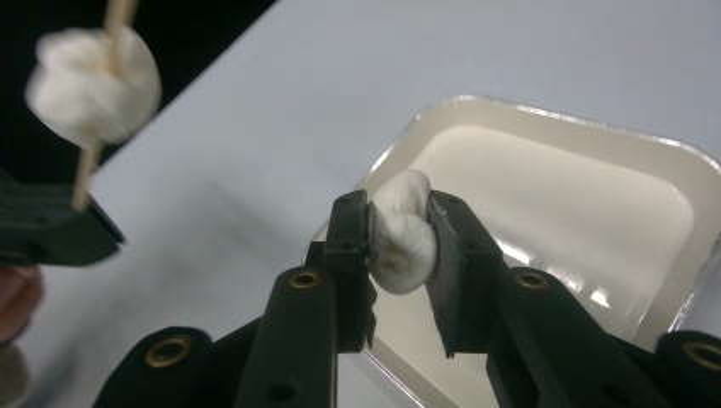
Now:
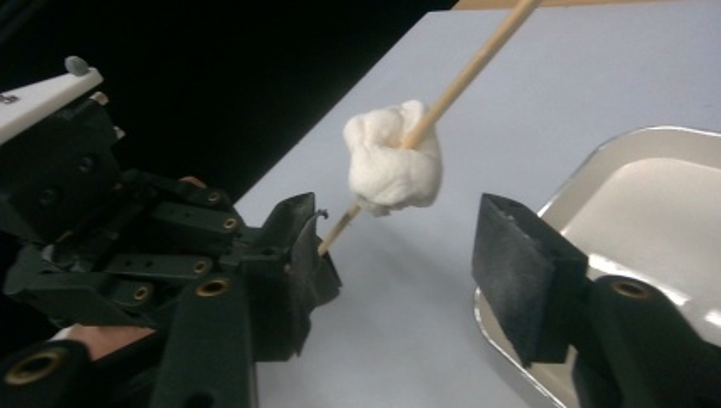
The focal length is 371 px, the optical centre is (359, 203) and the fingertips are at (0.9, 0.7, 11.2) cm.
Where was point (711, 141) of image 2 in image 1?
[513, 114]
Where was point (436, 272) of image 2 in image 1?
[275, 237]
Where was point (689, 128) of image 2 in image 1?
[493, 99]
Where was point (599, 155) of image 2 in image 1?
[418, 122]
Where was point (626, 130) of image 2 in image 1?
[439, 98]
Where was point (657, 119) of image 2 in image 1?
[464, 89]
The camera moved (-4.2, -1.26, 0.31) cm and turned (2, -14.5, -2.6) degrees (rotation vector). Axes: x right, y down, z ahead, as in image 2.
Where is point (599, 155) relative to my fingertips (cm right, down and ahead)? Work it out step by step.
Match in image 1: (418, 122)
Lens distortion: small
With the camera's turn undone = (418, 122) rotated by (-2, 14.5, 2.6) degrees = (523, 135)
Shift in x = 523 - 599 = -76 px
Pixels from centre = 523 - 359 = 164 px
Depth = (focal length * move right - pixels from centre * move ahead) / shift = (371 * (-4.2) - 164 * 0.31) / (-76) = (-1558.2 - 50.84) / (-76) = -1609.04 / (-76) = 21.2 cm
Right of the camera = (x - centre x) * depth / focal length = (599 - 359) * 21.2 / 371 = 13.7 cm
Down from the camera = (y - centre y) * depth / focal length = (155 - 203) * 21.2 / 371 = -2.7 cm
From the fingertips = (right, down, depth) - fingertips = (13.7, -2.7, 21.2) - (0.9, 0.7, 11.2) = (12.8, -3.4, 10.0) cm
Between the fingers? no
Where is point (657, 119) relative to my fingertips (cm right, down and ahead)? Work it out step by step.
Match in image 1: (464, 89)
Lens distortion: small
With the camera's turn undone = (464, 89) rotated by (-2, 14.5, 2.6) degrees = (580, 98)
Shift in x = 580 - 657 = -77 px
Pixels from centre = 580 - 359 = 221 px
Depth = (focal length * move right - pixels from centre * move ahead) / shift = (371 * (-4.2) - 221 * 0.31) / (-77) = (-1558.2 - 68.51) / (-77) = -1626.71 / (-77) = 21.1 cm
Right of the camera ≈ 17.1 cm
Down from the camera ≈ -4.8 cm
From the fingertips = (right, down, depth) - fingertips = (17.1, -4.8, 21.1) - (0.9, 0.7, 11.2) = (16.2, -5.5, 9.9) cm
Between the fingers? no
